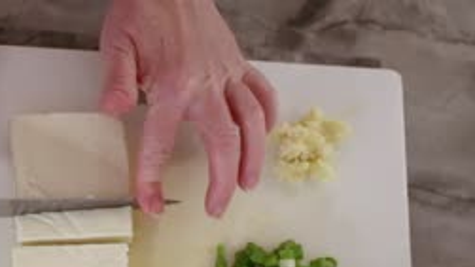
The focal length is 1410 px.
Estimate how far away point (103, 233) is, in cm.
89.7
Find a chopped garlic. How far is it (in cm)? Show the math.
Pixel: (309, 146)
Endpoints: (282, 178), (330, 120)
Span in the image = √((330 − 282)² + (178 − 120)²) = 75 px
Real span ≈ 5.0 cm
Distance from the camera = focal length × real span ÷ span in the image = 1410 × 5.0 ÷ 75 = 94.0 cm
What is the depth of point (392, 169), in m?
0.967
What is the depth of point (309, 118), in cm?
95.0
